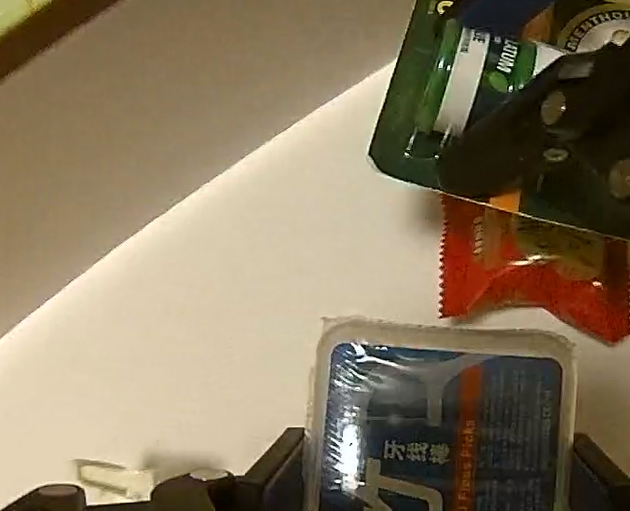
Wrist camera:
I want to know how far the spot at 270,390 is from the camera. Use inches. Roughly 9.1in.
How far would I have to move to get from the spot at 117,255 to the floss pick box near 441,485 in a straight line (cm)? Close to 16.9cm.
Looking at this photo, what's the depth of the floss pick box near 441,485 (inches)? Close to 5.0in.
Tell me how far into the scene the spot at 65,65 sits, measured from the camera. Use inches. Depth: 6.9in.
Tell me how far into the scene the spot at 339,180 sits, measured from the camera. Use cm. Around 26.0cm.
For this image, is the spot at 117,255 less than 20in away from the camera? yes
